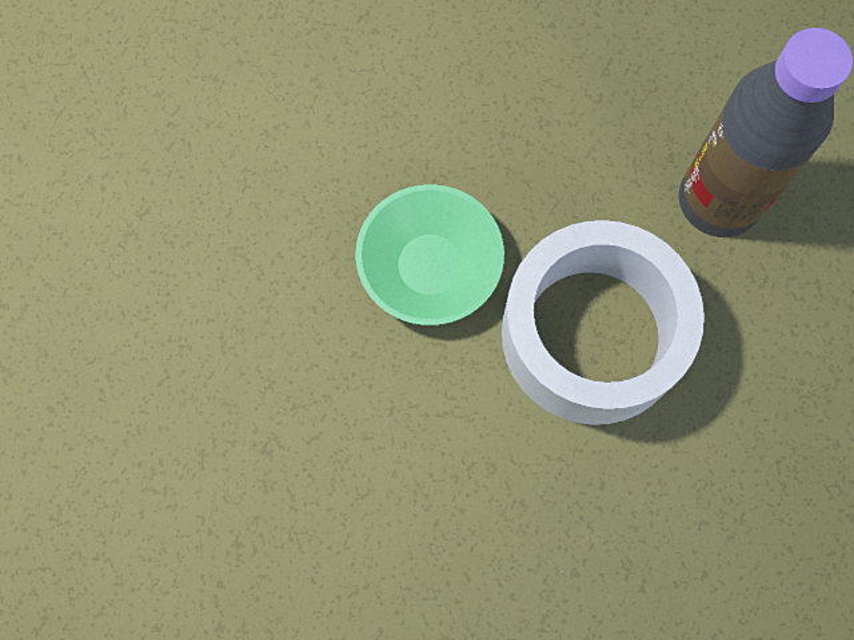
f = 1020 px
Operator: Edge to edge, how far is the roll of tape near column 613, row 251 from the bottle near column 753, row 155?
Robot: 1.6 inches
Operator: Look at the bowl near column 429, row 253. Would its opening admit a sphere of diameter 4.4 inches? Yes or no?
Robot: no
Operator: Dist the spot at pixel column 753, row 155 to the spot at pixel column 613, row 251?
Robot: 3.6 inches
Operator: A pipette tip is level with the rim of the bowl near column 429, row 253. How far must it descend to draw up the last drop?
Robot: 0.8 inches
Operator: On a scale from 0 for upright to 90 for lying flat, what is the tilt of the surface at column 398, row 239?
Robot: 47 deg
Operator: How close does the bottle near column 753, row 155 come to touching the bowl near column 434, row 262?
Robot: 4.4 inches
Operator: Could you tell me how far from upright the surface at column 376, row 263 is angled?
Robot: 46 deg
